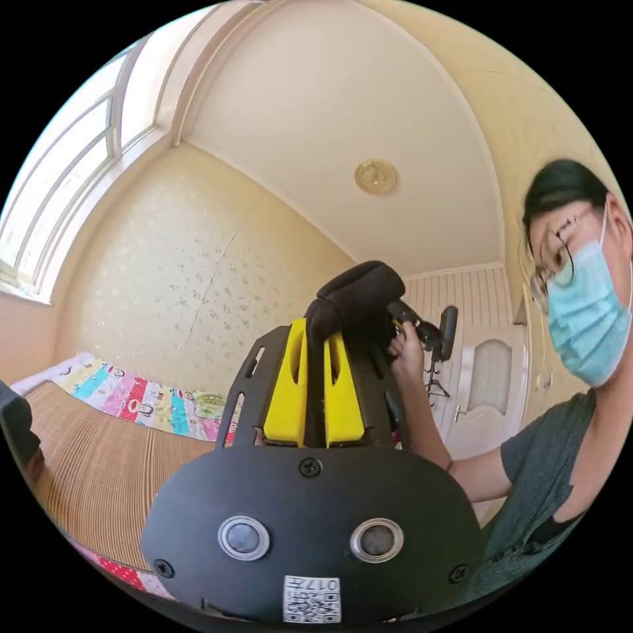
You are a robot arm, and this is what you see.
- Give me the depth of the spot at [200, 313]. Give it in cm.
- 177.3 centimeters
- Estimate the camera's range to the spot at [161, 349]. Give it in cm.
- 146.0 centimeters
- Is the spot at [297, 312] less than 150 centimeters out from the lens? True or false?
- False
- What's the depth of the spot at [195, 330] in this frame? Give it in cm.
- 172.7 centimeters
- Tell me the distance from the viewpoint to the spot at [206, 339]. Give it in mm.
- 1797 millimeters
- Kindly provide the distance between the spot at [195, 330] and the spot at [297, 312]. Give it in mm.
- 1331 millimeters
